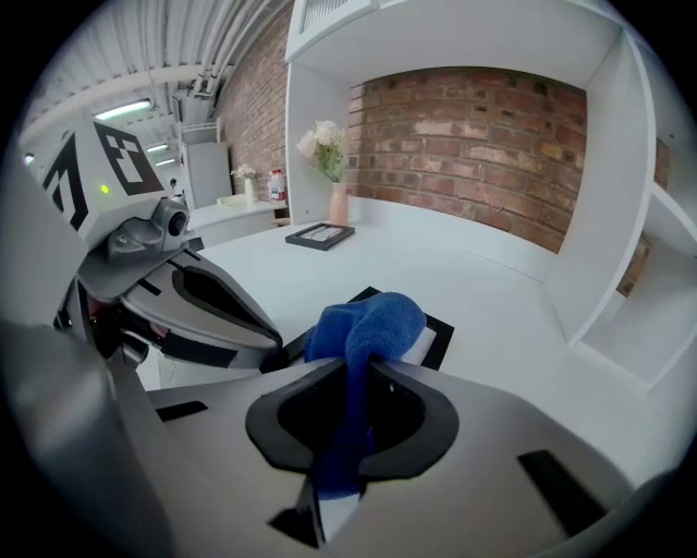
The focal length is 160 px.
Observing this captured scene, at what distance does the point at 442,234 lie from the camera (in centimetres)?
41.8

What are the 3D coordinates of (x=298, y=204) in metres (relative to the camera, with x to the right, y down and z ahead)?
(-0.177, -0.228, 0.471)

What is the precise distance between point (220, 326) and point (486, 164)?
0.596 metres

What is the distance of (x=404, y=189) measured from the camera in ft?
1.671

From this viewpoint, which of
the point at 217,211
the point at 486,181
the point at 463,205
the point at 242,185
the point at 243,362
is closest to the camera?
the point at 243,362

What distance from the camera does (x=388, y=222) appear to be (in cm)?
51.5

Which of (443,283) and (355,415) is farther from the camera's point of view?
(443,283)

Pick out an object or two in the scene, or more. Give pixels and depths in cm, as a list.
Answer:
- cloth [366,319]: 11.0 cm

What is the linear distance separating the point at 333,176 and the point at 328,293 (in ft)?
1.190

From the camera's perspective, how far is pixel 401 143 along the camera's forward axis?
443 millimetres

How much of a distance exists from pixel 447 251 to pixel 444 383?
375 millimetres

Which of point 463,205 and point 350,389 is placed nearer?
point 350,389

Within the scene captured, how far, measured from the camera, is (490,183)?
0.337 meters

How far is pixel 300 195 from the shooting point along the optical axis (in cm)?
45.9

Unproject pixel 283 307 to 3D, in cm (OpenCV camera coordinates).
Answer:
(-8.6, 3.6, 18.4)

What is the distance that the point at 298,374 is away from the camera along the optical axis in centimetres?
7.6

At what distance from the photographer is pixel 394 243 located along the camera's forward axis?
0.388m

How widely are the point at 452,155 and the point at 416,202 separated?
184 mm
